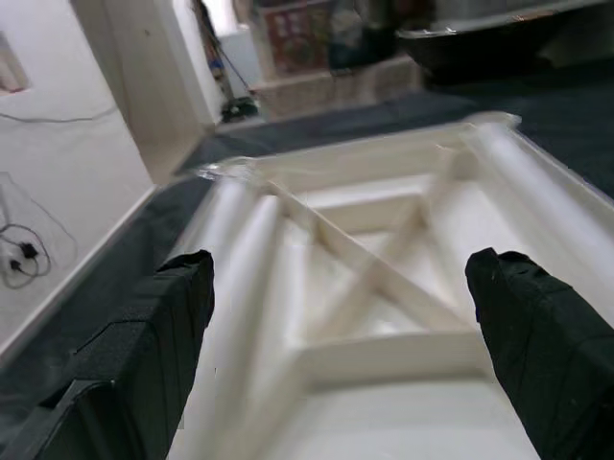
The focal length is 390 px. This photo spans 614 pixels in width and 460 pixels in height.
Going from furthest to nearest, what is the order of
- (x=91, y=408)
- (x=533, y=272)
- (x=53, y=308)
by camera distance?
(x=53, y=308)
(x=533, y=272)
(x=91, y=408)

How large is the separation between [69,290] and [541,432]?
1.617ft

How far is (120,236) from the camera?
54.4 centimetres

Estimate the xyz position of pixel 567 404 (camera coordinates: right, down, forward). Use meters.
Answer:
(0.044, 0.030, 0.066)

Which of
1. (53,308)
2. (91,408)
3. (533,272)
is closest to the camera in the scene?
(91,408)

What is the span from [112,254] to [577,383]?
0.529 metres

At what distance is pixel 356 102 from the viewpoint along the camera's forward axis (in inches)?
46.15

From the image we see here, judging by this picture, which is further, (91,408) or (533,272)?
(533,272)

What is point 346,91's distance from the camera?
45.68 inches

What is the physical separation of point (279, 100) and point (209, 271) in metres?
1.156

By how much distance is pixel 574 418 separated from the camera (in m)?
0.065

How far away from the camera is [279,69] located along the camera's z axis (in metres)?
1.179

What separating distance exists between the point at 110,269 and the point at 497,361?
47.3 cm

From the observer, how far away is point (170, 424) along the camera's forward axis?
0.075m

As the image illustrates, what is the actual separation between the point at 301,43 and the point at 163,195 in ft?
2.386

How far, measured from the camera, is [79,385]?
2.21 inches

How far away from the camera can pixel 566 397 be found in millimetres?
67

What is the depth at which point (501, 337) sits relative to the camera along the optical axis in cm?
8.7

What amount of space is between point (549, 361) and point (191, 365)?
0.235 feet

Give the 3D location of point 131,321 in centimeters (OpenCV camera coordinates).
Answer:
(-3.1, 1.7, 6.9)

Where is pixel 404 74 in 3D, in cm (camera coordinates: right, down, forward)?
(27.1, -43.5, 111.7)

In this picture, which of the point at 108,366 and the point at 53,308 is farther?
the point at 53,308

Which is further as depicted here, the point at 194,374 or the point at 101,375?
the point at 194,374
